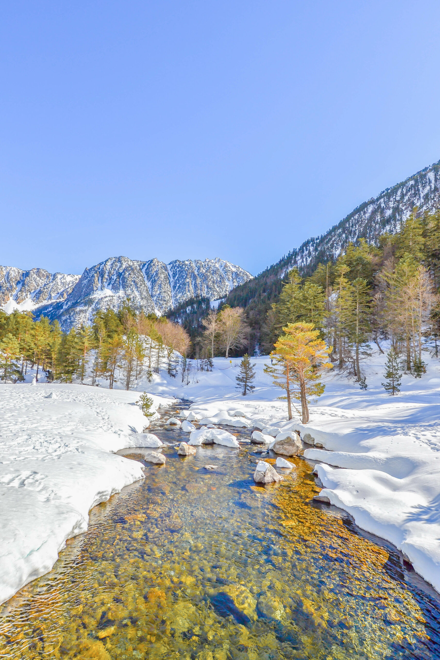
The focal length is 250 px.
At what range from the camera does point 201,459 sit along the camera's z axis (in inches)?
529

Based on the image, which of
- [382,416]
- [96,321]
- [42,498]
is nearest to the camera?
[42,498]

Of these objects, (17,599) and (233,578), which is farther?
(233,578)

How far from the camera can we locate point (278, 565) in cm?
603

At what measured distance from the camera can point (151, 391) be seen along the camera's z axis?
1773 inches

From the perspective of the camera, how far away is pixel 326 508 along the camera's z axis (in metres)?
8.92

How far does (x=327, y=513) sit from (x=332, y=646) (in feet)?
15.8

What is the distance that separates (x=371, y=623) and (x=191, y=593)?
11.3 ft

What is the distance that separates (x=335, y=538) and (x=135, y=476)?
7470mm

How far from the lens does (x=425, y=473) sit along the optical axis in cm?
927

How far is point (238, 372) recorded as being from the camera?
47.6 meters

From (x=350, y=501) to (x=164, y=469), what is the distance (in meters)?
7.77

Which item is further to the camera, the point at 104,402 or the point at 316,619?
the point at 104,402

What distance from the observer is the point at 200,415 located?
2439 centimetres

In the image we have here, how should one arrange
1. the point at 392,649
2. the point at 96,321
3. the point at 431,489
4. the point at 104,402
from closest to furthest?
the point at 392,649, the point at 431,489, the point at 104,402, the point at 96,321

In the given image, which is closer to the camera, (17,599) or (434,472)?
(17,599)

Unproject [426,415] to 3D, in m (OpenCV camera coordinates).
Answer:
(12.82, 5.34, 15.47)

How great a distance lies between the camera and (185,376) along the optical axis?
52094 millimetres

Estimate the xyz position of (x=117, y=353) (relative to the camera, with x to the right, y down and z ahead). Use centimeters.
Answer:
(-1802, 419, 4372)

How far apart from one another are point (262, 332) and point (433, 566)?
64.2 m

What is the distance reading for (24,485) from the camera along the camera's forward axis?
6.98 meters

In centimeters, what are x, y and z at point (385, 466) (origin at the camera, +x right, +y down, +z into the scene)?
(714, 588, 1074)

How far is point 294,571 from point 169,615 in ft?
9.92
